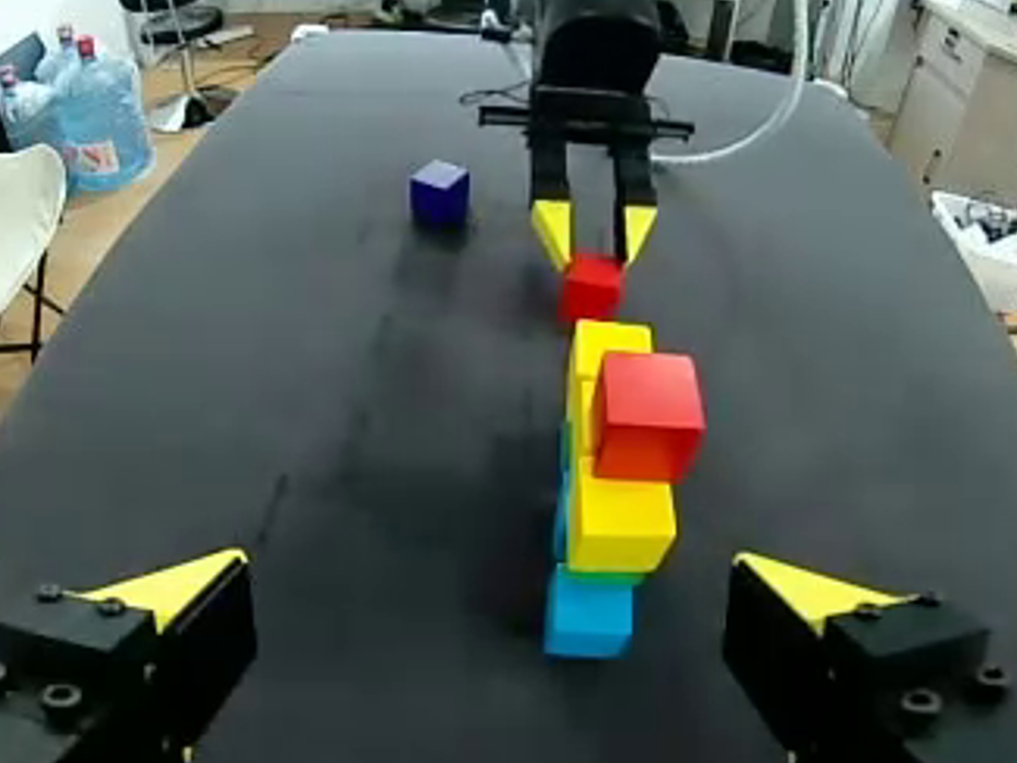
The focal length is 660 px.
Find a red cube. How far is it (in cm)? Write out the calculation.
Location: (649, 426)
Edges: (644, 478), (651, 353)
Size in pixels = √((651 − 644)² + (478 − 353)²) = 125 px
Actual size ≈ 4.0 cm
Distance from the camera = focal length × actual size / size in pixels = 660 × 4.0 / 125 = 21.1 cm
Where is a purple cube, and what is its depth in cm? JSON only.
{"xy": [439, 186], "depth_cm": 43.9}
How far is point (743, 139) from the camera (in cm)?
59.2
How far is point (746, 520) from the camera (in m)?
0.30
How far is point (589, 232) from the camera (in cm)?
46.2
